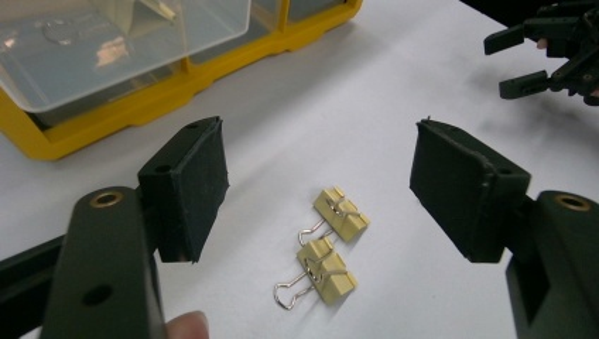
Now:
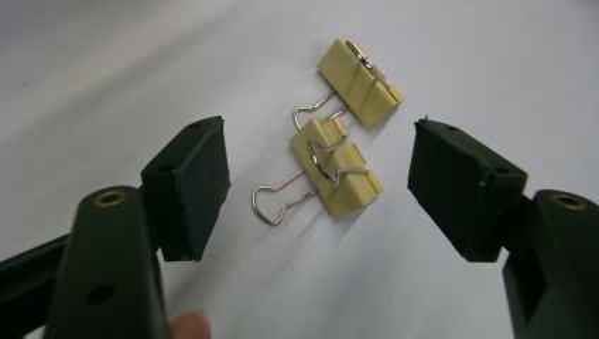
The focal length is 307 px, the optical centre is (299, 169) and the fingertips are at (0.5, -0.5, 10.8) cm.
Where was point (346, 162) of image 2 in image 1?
[331, 267]
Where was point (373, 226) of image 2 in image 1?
[353, 310]
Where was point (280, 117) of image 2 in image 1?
[291, 238]
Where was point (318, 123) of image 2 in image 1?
[313, 244]
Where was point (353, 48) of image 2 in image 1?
[336, 191]
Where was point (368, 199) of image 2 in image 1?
[346, 291]
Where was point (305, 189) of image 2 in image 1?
[307, 285]
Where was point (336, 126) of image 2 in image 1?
[326, 243]
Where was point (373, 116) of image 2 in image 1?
[350, 234]
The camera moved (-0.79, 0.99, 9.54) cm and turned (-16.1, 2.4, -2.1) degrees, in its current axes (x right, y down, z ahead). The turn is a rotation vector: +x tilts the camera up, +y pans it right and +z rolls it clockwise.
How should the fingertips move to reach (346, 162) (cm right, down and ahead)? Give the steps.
Match in image 1: (331, 267)
Lens distortion: small
Without the rotation = (331, 267) rotated by (16.1, -2.4, 2.1) degrees = (315, 178)
Shift in x = 315 - 346 = -31 px
Pixels from centre = 315 - 299 = 16 px
Depth = (focal length * move right - pixels from centre * move ahead) / shift = (307 * (-0.79) - 16 * 9.54) / (-31) = (-242.53 - 152.64) / (-31) = -395.17 / (-31) = 12.7 cm
Right of the camera = (x - centre x) * depth / focal length = (346 - 299) * 12.7 / 307 = 1.9 cm
Down from the camera = (y - centre y) * depth / focal length = (162 - 169) * 12.7 / 307 = -0.3 cm
From the fingertips = (right, down, depth) - fingertips = (1.9, -0.3, 12.7) - (0.5, -0.5, 10.8) = (1.4, 0.2, 1.9) cm
Between the fingers? no
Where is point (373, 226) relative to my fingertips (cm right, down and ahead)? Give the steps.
Match in image 1: (353, 310)
Lens distortion: small
Without the rotation = (353, 310) rotated by (16.1, -2.4, 2.1) degrees = (333, 216)
Shift in x = 333 - 373 = -40 px
Pixels from centre = 333 - 299 = 34 px
Depth = (focal length * move right - pixels from centre * move ahead) / shift = (307 * (-0.79) - 34 * 9.54) / (-40) = (-242.53 - 324.36) / (-40) = -566.89 / (-40) = 14.2 cm
Right of the camera = (x - centre x) * depth / focal length = (373 - 299) * 14.2 / 307 = 3.4 cm
Down from the camera = (y - centre y) * depth / focal length = (226 - 169) * 14.2 / 307 = 2.6 cm
From the fingertips = (right, down, depth) - fingertips = (3.4, 2.6, 14.2) - (0.5, -0.5, 10.8) = (2.9, 3.1, 3.4) cm
Between the fingers? no
